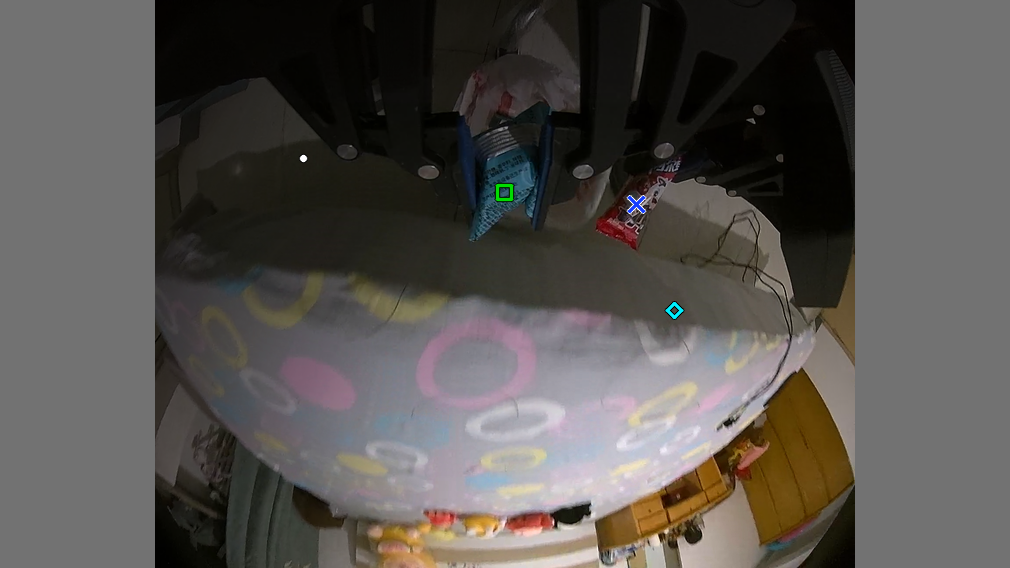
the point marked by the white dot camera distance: 46.8 cm
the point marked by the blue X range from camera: 15.2 cm
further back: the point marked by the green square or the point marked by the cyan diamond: the point marked by the cyan diamond
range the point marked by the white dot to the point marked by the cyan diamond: 80.8 cm
